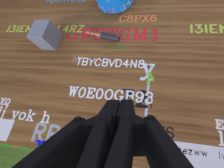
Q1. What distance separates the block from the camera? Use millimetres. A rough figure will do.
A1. About 204mm.

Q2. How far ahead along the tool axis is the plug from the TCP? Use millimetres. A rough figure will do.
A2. About 107mm.

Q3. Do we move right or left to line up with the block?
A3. Left.

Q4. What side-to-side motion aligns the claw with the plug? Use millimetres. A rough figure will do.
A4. Left 34mm.

